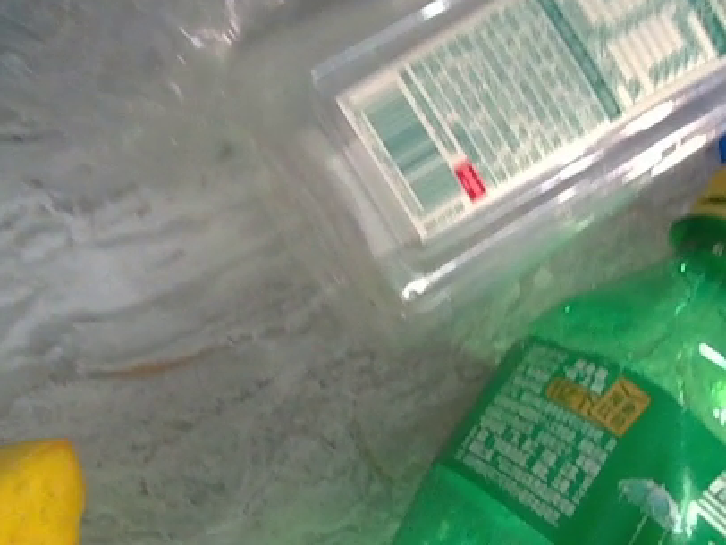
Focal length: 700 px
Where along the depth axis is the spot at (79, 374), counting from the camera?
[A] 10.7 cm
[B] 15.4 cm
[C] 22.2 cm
B
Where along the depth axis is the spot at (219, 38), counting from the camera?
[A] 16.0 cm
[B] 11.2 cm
A
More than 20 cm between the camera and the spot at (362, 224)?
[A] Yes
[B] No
B
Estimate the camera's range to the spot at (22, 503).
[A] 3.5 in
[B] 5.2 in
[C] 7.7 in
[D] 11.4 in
A
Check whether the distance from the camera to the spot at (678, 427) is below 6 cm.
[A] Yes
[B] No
B
